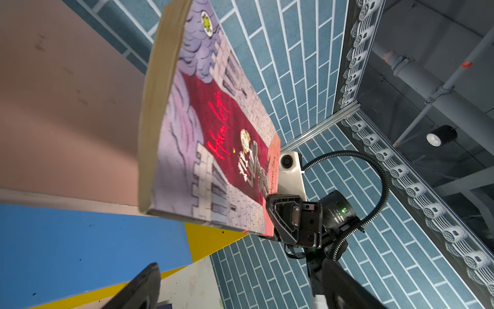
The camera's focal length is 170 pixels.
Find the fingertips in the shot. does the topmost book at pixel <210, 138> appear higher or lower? Higher
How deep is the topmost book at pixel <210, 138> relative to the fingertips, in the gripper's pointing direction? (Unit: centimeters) Roughly 3.8 centimeters
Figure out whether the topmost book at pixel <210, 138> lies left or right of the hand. Left
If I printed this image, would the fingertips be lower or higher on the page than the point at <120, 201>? Lower
